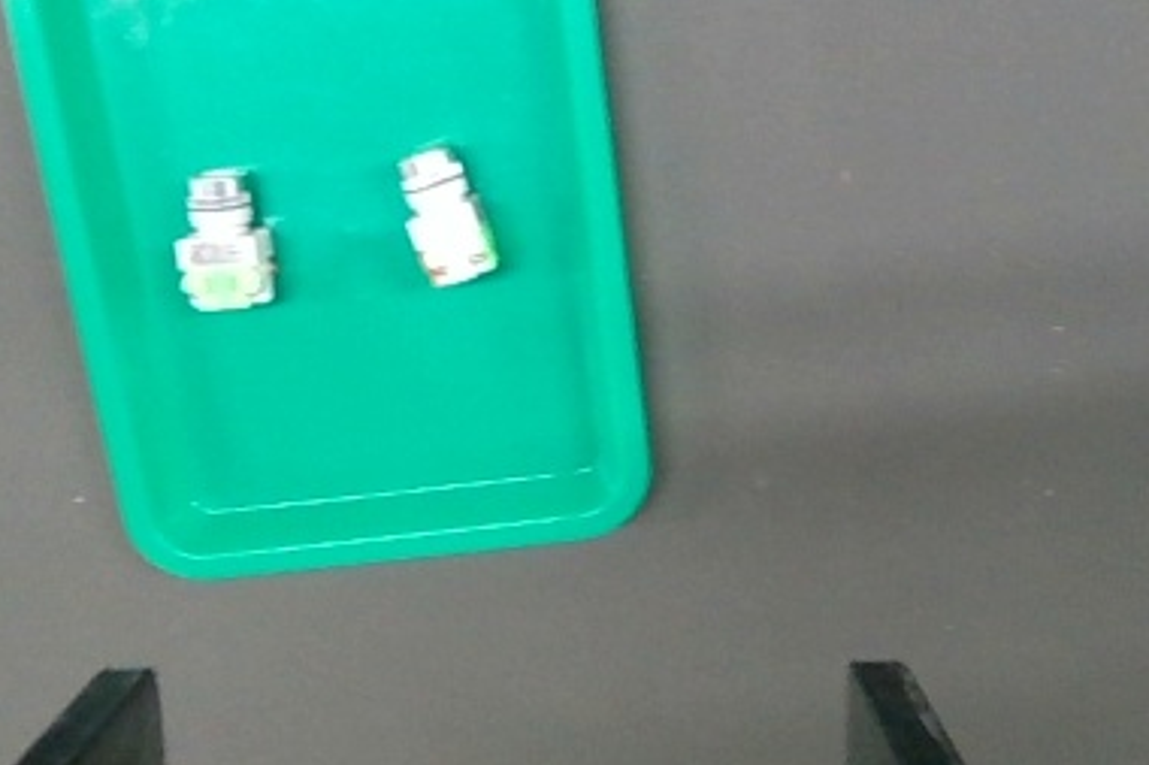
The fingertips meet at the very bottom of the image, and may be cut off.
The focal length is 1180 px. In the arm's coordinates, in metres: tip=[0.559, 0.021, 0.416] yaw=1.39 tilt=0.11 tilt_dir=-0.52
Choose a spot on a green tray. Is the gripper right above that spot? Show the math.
Green tray: at (328, 16)
Spot straight below the gripper: (593, 268)
Error right in the image ≈ -0.124 m
Error up in the image ≈ 0.119 m
Image right, in the arm's axes = (cos(yaw), sin(yaw)) = (cos(1.39), sin(1.39)) = (0.180, 0.984)
Image up, in the arm's axes = (-sin(yaw), cos(yaw)) = (-0.984, 0.180)
Move = error right · image right + error up · image up = -0.124 · (0.180, 0.984) + 0.119 · (-0.984, 0.180) = (-0.139, -0.101) m
Target = tip + move = (0.559, 0.021) + (-0.139, -0.101) = (0.420, -0.080) m
Distance to move = √((-0.139)² + (-0.101)²) = 0.172 m
Lined up (within 0.02 m)? 0.172 ≥ 0.02, so no
